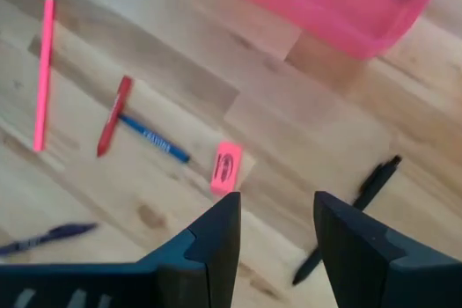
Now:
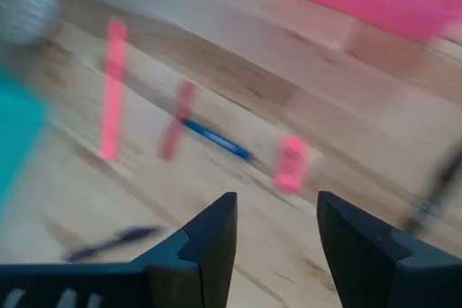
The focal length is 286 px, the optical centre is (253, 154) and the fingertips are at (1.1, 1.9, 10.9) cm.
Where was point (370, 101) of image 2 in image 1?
[307, 112]
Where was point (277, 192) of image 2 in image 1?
[212, 195]
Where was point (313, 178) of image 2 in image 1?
[247, 183]
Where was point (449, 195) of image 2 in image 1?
[365, 207]
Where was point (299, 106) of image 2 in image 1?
[238, 110]
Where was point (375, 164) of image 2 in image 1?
[305, 173]
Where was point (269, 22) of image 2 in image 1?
[215, 22]
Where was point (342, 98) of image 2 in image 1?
[281, 106]
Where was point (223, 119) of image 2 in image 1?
[162, 117]
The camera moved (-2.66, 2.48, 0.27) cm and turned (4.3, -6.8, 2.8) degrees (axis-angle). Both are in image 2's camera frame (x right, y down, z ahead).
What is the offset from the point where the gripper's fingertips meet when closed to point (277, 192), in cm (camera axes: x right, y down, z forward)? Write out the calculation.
Match in image 1: (212, 195)
Lens distortion: small
Without the rotation = (212, 195) rotated by (-4.3, 6.8, -2.8) degrees = (248, 218)
Disparity in x = 248 - 277 = -29 px
Pixels from centre = 248 - 253 = -5 px
Depth = (focal length · move right - pixels from centre · move ahead) / disparity = (286 · (-2.66) - (-5) · 0.27) / (-29) = (-760.76 - (-1.35)) / (-29) = -759.41 / (-29) = 26.2 cm
Right of the camera = (x - centre x) · depth / focal length = (277 - 253) · 26.2 / 286 = 2.2 cm
Down from the camera = (y - centre y) · depth / focal length = (192 - 154) · 26.2 / 286 = 3.5 cm
From the fingertips = (right, down, depth) - fingertips = (2.2, 3.5, 26.2) - (1.1, 1.9, 10.9) = (1.1, 1.6, 15.3) cm
Would closing now pinch that exact spot? no
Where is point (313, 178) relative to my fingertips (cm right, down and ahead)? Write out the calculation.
Match in image 1: (247, 183)
Lens distortion: small
Without the rotation = (247, 183) rotated by (-4.3, 6.8, -2.8) degrees = (283, 205)
Disparity in x = 283 - 313 = -30 px
Pixels from centre = 283 - 253 = 30 px
Depth = (focal length · move right - pixels from centre · move ahead) / disparity = (286 · (-2.66) - 30 · 0.27) / (-30) = (-760.76 - 8.1) / (-30) = -768.86 / (-30) = 25.6 cm
Right of the camera = (x - centre x) · depth / focal length = (313 - 253) · 25.6 / 286 = 5.4 cm
Down from the camera = (y - centre y) · depth / focal length = (178 - 154) · 25.6 / 286 = 2.1 cm
From the fingertips = (right, down, depth) - fingertips = (5.4, 2.1, 25.6) - (1.1, 1.9, 10.9) = (4.3, 0.2, 14.7) cm
Would closing now pinch that exact spot? no
